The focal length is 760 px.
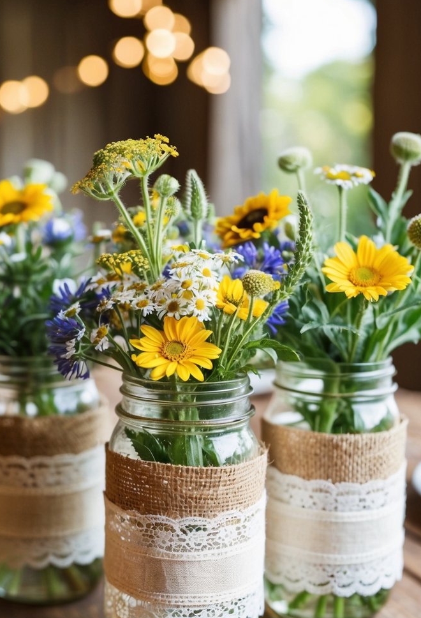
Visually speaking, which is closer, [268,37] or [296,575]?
[296,575]

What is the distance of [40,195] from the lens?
0.69 meters

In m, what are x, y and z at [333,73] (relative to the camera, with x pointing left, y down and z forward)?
(-0.99, -1.89, 6.17)

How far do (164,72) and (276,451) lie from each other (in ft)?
10.2

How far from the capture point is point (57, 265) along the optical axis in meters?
0.75

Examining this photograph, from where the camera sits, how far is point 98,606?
2.28 ft

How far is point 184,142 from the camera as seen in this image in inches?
126

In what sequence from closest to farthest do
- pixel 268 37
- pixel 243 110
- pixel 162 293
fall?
1. pixel 162 293
2. pixel 243 110
3. pixel 268 37

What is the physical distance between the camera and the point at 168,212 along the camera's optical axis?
0.57 m

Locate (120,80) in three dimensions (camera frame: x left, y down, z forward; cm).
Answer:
(46, -116, 388)

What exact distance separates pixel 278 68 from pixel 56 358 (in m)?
5.56

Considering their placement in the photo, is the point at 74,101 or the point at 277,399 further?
the point at 74,101

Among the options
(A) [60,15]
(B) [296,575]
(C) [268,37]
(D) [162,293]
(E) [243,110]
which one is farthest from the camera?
(C) [268,37]

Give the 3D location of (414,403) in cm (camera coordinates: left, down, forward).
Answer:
(-37, 17, 138)

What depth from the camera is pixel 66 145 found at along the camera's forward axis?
3.87 metres

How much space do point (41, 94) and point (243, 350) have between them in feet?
11.8

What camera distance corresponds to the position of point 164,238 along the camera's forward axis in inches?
25.8

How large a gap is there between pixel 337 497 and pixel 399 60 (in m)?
1.39

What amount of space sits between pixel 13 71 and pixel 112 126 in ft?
1.82

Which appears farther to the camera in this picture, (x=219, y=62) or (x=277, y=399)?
(x=219, y=62)

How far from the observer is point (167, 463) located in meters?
0.56

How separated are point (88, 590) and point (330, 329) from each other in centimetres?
35

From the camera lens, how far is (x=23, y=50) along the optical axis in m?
3.81
